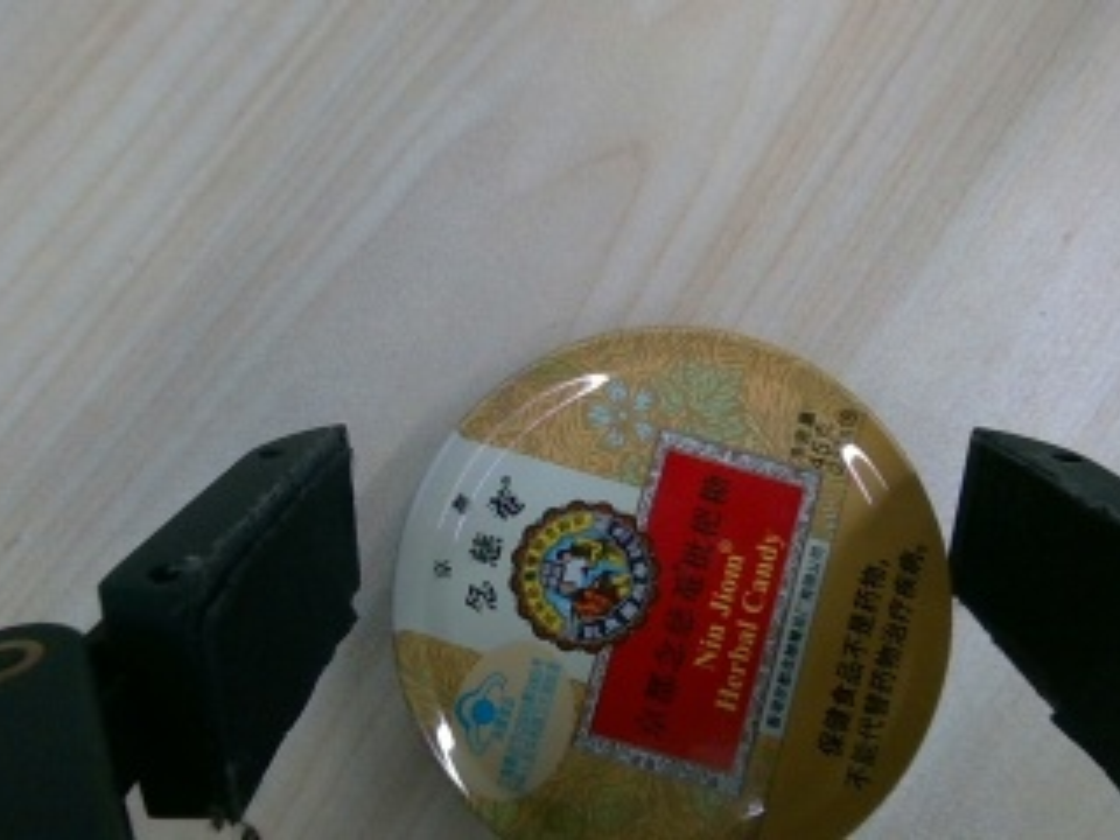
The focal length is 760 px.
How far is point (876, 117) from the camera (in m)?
0.126
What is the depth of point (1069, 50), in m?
0.127
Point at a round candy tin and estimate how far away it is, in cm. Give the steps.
Position in the image: (673, 593)
Opposite edges: (397, 582), (946, 582)
Span in the image = 946 - 397 = 549 px
Physical span ~ 6.9 cm
Distance from the camera = focal length * physical span / span in the image = 760 * 6.9 / 549 = 9.6 cm
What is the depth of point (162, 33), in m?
0.126
